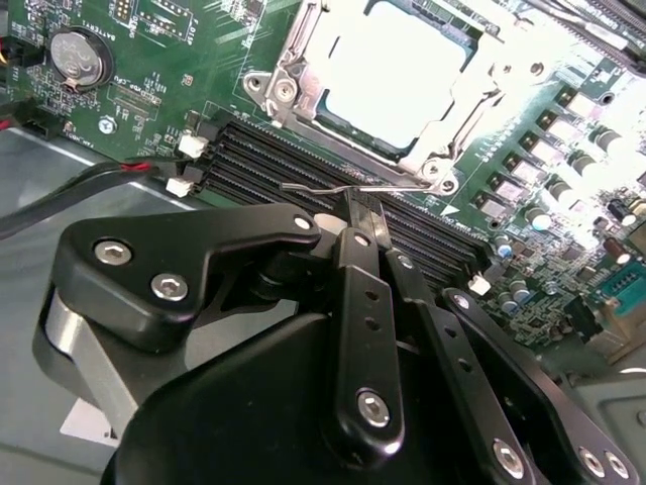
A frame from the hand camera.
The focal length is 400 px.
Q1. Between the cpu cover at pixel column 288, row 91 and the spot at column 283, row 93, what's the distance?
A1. Close to 2 mm.

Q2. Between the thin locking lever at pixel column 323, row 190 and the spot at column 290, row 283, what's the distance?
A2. Close to 79 mm.

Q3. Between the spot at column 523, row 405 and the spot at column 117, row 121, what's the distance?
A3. Close to 184 mm.

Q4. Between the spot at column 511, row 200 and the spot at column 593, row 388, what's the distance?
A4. Close to 92 mm.

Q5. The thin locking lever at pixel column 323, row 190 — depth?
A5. Looks like 182 mm.

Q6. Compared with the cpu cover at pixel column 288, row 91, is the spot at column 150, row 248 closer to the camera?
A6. yep

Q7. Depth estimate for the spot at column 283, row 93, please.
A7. Estimated at 157 mm.

